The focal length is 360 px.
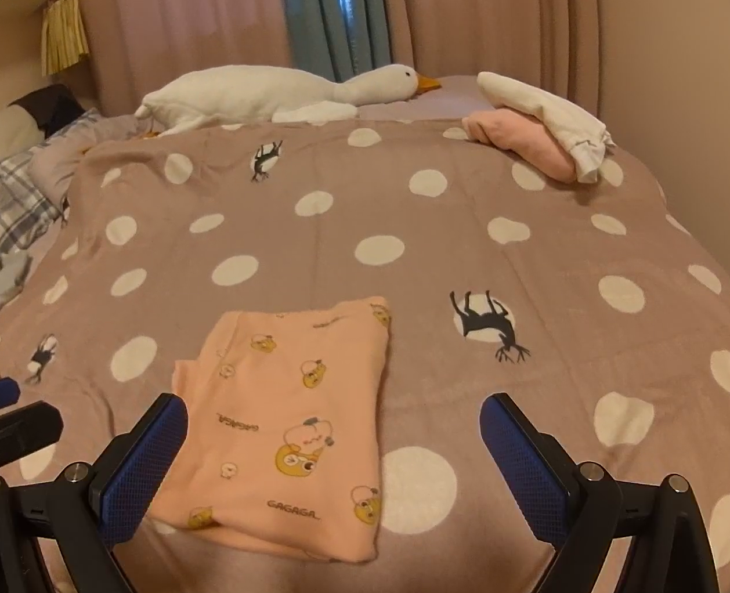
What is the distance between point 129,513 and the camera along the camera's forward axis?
6.1 centimetres

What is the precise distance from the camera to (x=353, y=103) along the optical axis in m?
0.93

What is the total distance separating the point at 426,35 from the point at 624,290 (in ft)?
4.01

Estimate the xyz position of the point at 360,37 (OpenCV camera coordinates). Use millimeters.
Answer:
(3, -979, 1101)

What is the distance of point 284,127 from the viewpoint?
71.3 centimetres

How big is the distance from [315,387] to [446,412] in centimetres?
11.1

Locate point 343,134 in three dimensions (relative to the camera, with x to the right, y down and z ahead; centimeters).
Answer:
(-4.0, -32.9, 67.7)

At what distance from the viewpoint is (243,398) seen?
28.2 cm

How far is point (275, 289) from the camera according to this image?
43.3cm

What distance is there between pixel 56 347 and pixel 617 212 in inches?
36.88

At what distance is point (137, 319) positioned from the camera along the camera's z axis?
16.14 inches

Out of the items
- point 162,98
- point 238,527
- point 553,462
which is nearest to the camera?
point 553,462

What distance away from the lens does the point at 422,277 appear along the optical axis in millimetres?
428

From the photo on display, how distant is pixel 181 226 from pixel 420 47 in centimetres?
112.7

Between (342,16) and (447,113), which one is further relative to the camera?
(342,16)

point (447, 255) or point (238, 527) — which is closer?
point (238, 527)

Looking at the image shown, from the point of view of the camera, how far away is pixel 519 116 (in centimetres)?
55.3

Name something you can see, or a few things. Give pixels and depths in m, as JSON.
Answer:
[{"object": "white goose plush", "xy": [281, 90], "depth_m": 0.773}]
